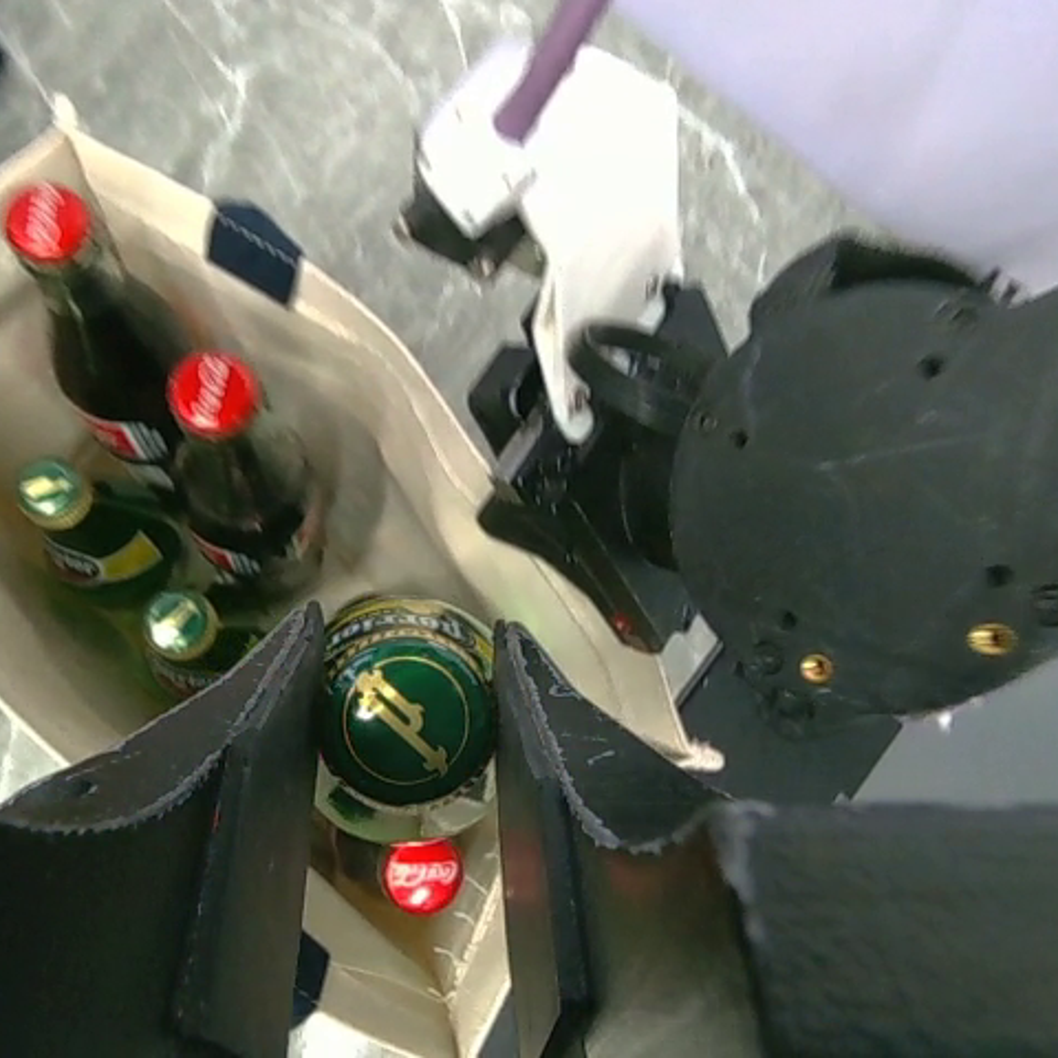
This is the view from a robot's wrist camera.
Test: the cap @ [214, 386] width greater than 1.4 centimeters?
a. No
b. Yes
b

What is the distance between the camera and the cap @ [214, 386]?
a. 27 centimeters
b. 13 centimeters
a

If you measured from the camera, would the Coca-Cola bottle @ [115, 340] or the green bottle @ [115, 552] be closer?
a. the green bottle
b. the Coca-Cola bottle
b

